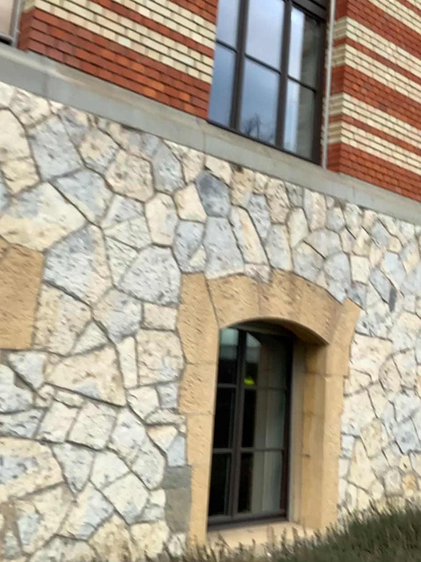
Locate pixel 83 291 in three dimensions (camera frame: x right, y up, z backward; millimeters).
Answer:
(-811, -65, -4618)

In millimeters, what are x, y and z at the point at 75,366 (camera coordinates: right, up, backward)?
(-841, -528, -4590)

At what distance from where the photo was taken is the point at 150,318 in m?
4.94

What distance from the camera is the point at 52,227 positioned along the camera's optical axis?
14.8ft

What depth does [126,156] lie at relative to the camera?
4.87m

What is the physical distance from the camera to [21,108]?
4.32m

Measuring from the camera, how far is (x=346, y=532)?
4.49 metres

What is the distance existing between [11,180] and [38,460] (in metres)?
1.67

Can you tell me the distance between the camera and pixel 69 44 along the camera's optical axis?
15.4ft

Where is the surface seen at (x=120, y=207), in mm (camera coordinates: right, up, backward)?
(-606, 496, -4826)

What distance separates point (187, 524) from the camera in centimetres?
504

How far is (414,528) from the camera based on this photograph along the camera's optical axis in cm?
467

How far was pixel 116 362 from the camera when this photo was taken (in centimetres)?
478
